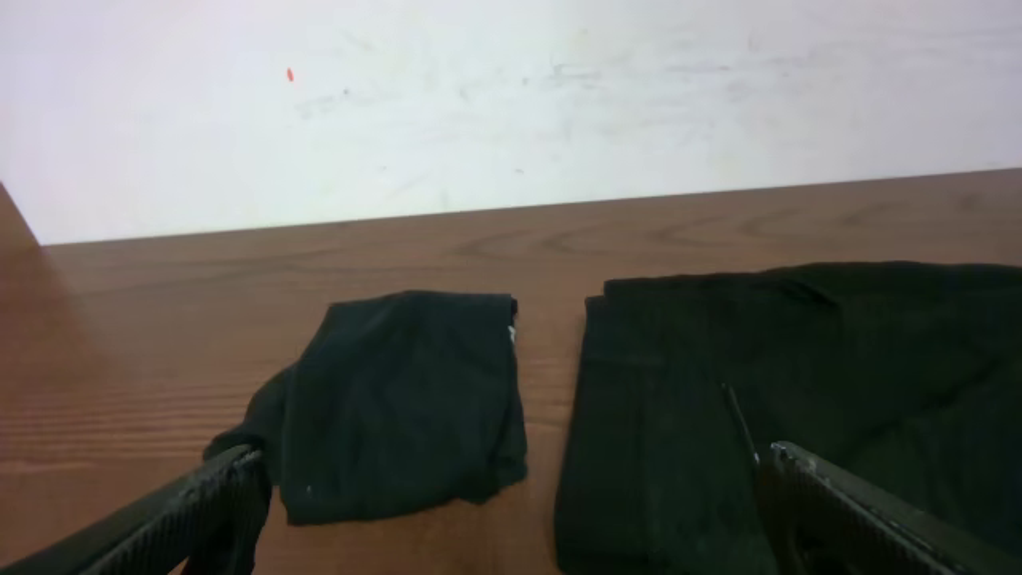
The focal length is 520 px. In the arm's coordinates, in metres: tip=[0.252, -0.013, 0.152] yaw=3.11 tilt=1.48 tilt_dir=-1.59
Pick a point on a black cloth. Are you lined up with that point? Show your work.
Black cloth: at (385, 424)
Going straight down, the gripper lands: below the picture
Offset right in the picture: about -0.080 m
Offset up in the picture: about 0.146 m
Picture right, in the arm's axes = (cos(yaw), sin(yaw)) = (cos(3.11), sin(3.11)) = (-1.000, 0.032)
Picture up, in the arm's axes = (-sin(yaw), cos(yaw)) = (-0.032, -1.000)
Move = offset right * picture right + offset up * picture up = -0.080 * (-1.000, 0.032) + 0.146 * (-0.032, -1.000) = (0.075, -0.149) m
Goal = tip + move = (0.252, -0.013) + (0.075, -0.149) = (0.327, -0.162) m
Distance to move = sqrt(0.075^2 + (-0.149)^2) = 0.167 m
Lined up (within 0.02 m)? 0.167 >= 0.02, so no
